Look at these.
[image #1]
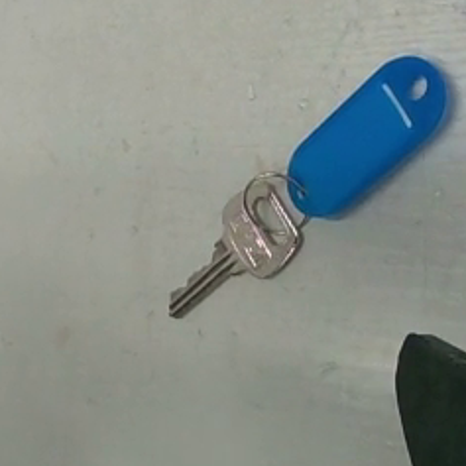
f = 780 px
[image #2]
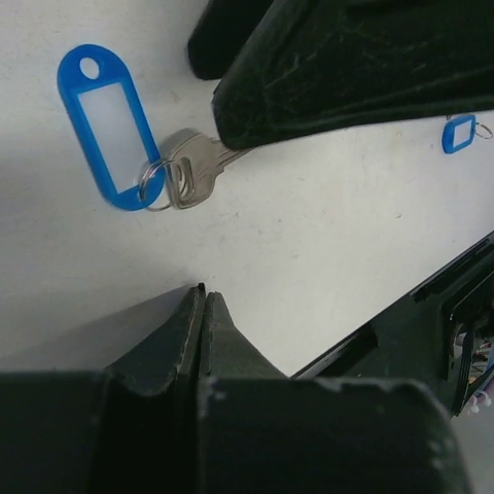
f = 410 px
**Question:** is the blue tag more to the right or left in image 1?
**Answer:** Right.

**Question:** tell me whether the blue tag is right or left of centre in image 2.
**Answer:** Left.

